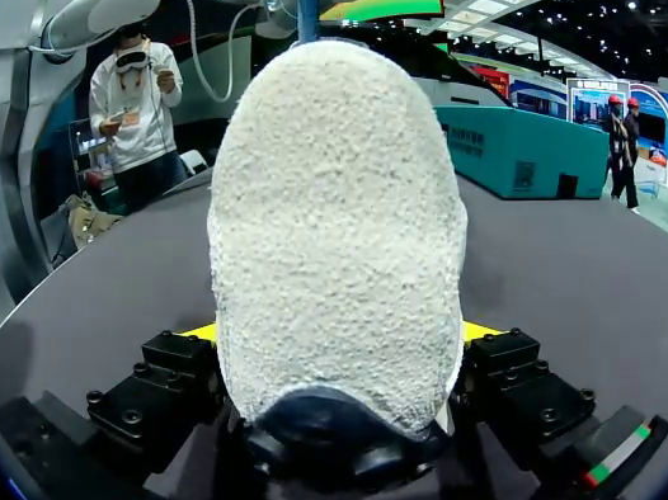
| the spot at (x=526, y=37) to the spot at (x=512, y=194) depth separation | 331.6cm |
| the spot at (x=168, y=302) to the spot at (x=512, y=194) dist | 44.7cm |
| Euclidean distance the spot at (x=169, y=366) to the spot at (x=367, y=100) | 9.4cm |
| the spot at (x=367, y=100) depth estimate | 5.7cm |
